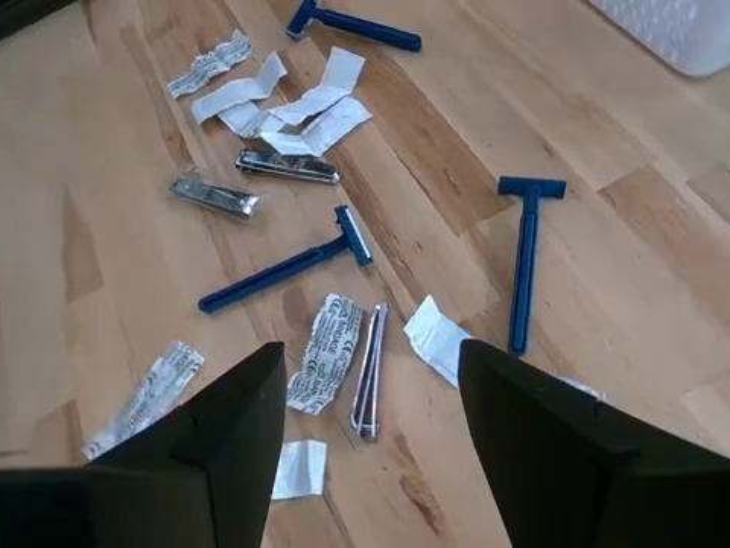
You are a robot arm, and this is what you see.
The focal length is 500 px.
The fingertips would draw even with the blue razor @ 349,241 after a forward move of twenty centimetres.
